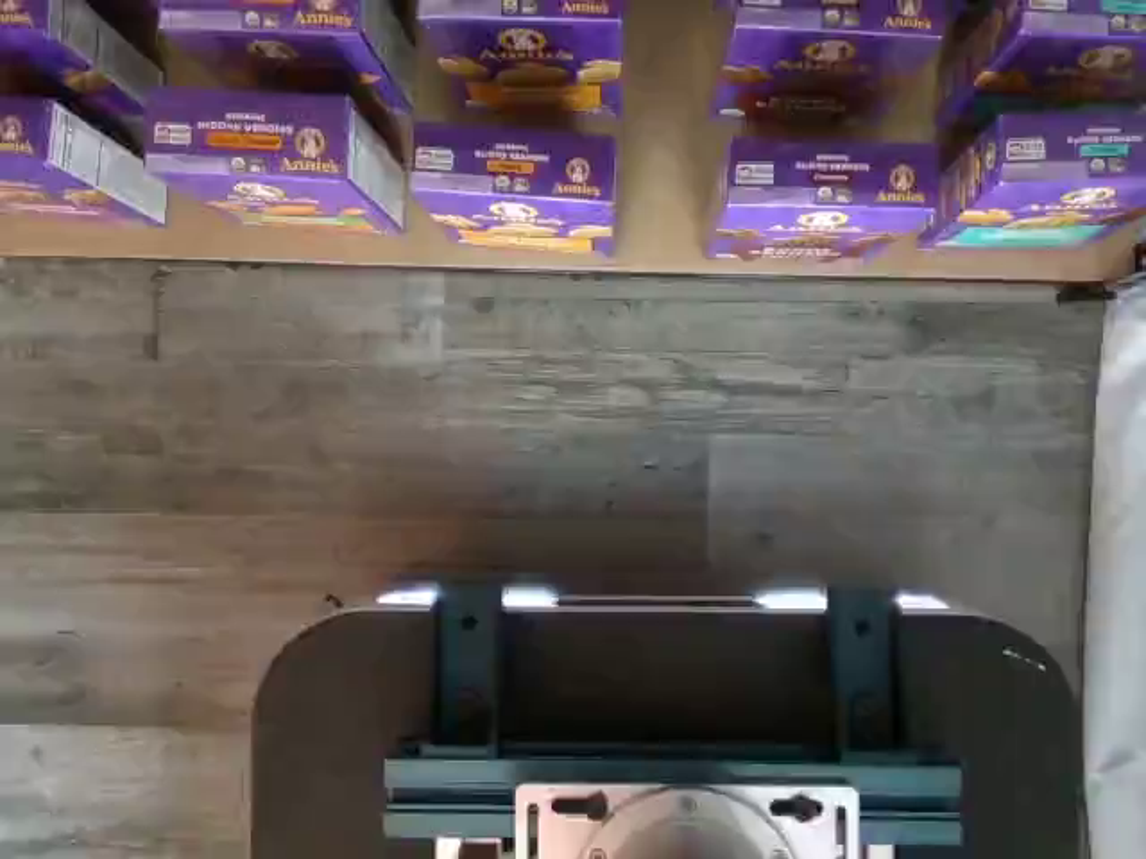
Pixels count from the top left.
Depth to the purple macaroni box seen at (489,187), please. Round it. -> 73cm
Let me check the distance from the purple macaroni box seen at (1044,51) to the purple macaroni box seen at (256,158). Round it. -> 54cm
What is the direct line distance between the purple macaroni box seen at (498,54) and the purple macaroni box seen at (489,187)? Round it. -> 13cm
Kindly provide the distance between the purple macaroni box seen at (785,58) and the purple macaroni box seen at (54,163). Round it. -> 51cm
